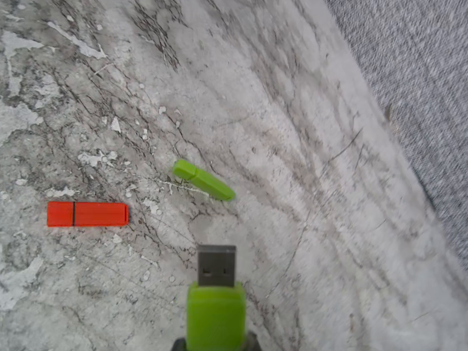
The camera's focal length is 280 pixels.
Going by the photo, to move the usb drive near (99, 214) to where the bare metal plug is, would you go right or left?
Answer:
right
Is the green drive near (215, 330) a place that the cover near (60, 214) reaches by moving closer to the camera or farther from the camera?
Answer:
closer
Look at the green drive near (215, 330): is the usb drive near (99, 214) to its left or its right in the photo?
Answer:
left
